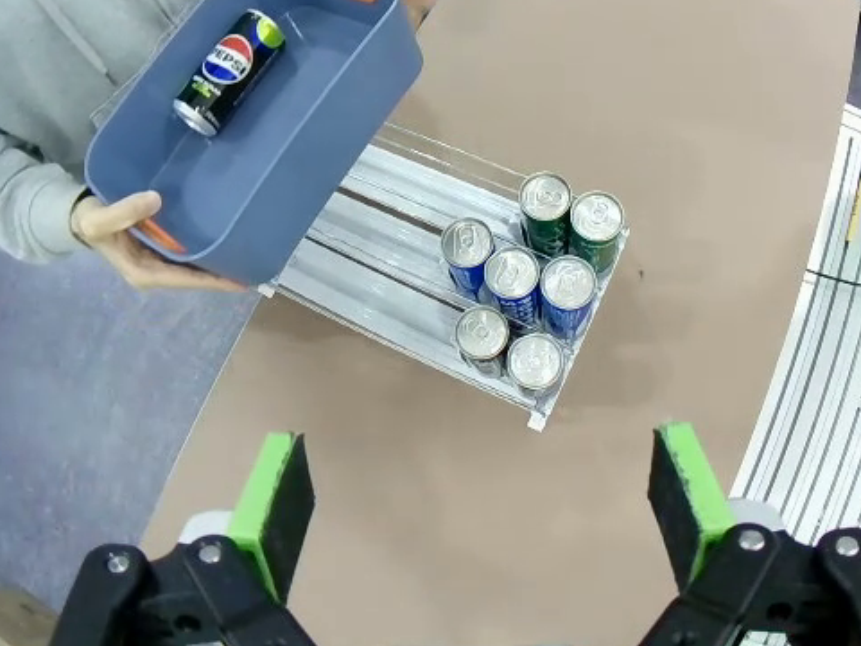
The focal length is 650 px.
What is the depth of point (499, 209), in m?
0.770
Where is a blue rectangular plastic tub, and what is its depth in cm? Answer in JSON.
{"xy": [321, 119], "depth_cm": 49.6}
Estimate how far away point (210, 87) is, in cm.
56.2
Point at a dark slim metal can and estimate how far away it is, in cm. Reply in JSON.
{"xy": [596, 212], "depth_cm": 60.8}
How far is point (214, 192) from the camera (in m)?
0.578
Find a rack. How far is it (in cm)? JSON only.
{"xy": [368, 270], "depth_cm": 75.9}
